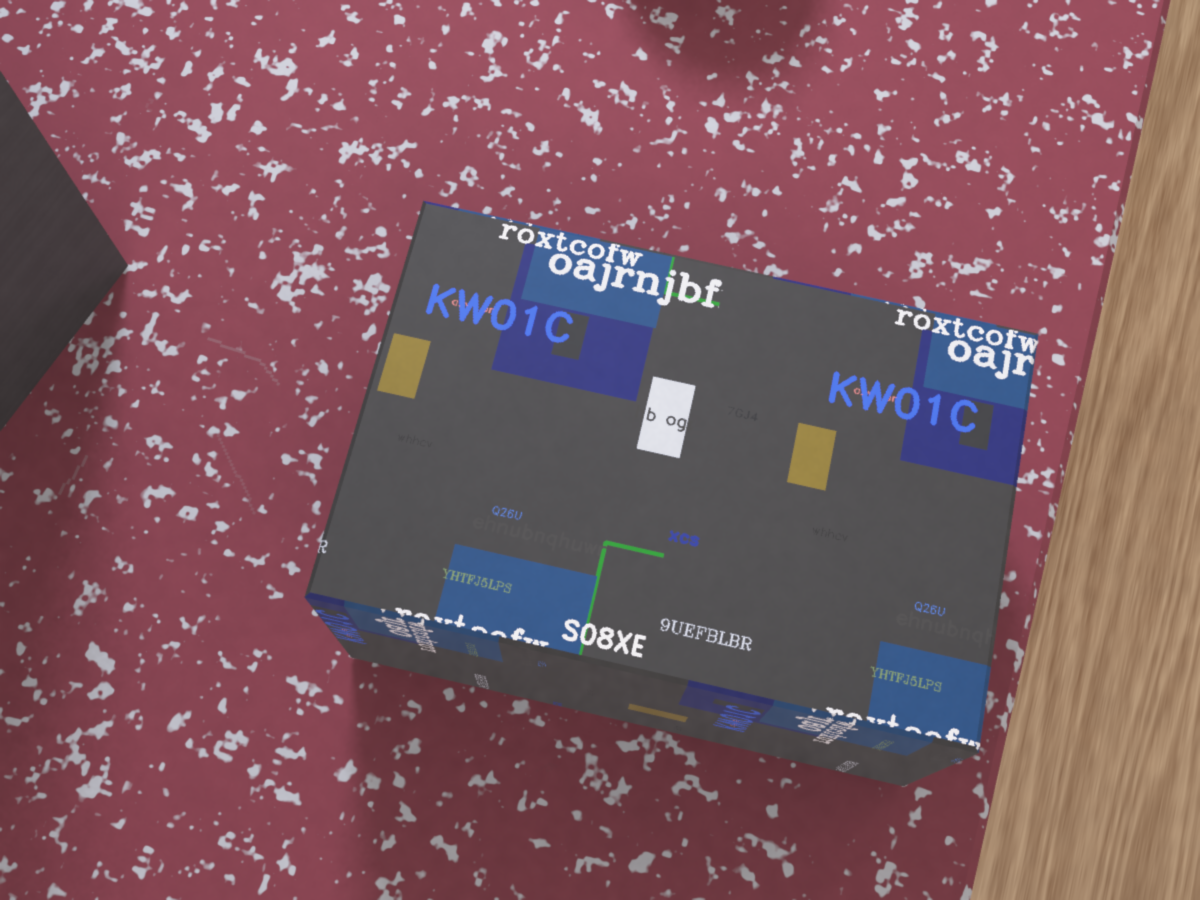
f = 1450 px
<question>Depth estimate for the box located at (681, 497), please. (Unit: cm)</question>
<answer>The camera is 22.5 centimeters from the box located at (681, 497).</answer>
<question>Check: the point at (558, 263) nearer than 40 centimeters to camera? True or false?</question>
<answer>true</answer>
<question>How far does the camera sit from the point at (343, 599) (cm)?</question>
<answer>About 21.9 centimeters from the camera.</answer>
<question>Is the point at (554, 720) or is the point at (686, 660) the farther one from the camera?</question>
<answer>The farther one is the point at (554, 720).</answer>
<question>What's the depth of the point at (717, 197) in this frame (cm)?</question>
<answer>Depth: 30.0 centimeters.</answer>
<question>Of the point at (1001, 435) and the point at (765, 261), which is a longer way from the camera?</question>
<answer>The point at (765, 261) lies farther out.</answer>
